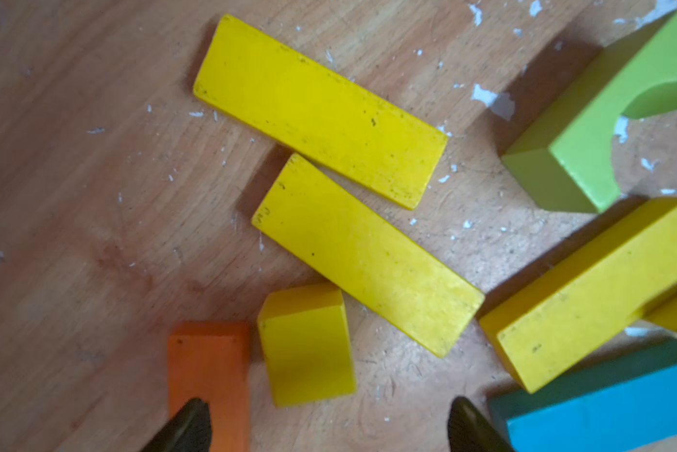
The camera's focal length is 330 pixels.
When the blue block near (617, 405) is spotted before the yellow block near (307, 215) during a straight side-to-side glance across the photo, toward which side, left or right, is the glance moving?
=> left
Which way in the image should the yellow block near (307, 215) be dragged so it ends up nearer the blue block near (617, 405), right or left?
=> right
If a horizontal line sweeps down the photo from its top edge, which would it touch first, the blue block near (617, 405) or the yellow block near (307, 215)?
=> the yellow block
